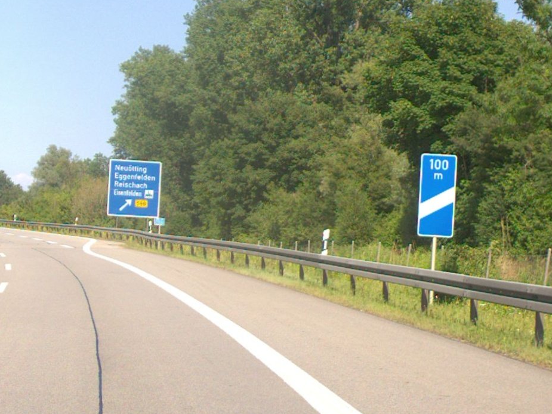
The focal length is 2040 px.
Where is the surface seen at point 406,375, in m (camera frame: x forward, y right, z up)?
(19.34, 1.23, -1.58)

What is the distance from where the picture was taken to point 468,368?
2026cm

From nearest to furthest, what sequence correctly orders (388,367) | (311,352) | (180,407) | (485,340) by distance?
1. (180,407)
2. (388,367)
3. (311,352)
4. (485,340)

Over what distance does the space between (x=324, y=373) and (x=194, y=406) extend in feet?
11.4

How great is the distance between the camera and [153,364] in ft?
68.1

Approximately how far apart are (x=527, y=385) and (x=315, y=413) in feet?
10.9

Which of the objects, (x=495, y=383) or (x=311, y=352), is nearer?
(x=495, y=383)

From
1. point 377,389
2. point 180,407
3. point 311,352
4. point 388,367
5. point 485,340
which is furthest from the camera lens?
point 485,340

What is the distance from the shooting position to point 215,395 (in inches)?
678

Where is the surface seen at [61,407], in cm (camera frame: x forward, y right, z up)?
(1602, -168, -157)

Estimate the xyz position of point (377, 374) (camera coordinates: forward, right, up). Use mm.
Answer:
(19356, 958, -1578)

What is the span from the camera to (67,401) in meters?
16.5

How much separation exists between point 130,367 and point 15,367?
1133 millimetres

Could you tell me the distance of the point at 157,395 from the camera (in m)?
17.1

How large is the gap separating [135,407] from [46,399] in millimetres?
942

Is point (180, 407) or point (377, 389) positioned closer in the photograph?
point (180, 407)

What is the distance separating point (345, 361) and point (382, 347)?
229cm

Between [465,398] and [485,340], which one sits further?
[485,340]

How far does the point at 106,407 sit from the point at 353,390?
2.53 metres

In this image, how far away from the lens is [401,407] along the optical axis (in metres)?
16.3

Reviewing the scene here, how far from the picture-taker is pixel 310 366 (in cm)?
2051

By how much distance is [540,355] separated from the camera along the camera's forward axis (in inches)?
876

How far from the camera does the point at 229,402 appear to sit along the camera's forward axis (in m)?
16.5
